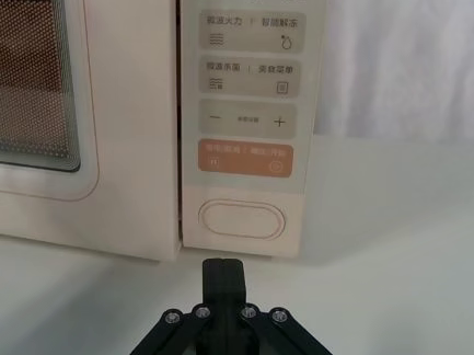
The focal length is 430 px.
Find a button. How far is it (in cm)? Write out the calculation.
Pixel: (243, 220)
Edges: (198, 215), (284, 222)
Span in the image = sqrt((284 - 198)**2 + (222 - 215)**2) = 86 px
Real span ~ 5.8 cm
Distance = focal length * real span / span in the image = 430 * 5.8 / 86 = 29.0 cm
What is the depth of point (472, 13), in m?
0.502
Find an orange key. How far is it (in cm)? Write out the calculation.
Pixel: (247, 157)
Edges: (199, 154), (292, 162)
Span in the image = sqrt((292 - 199)**2 + (162 - 154)**2) = 93 px
Real span ~ 5.9 cm
Distance = focal length * real span / span in the image = 430 * 5.9 / 93 = 27.3 cm
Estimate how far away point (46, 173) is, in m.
0.300
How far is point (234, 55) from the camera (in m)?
0.246
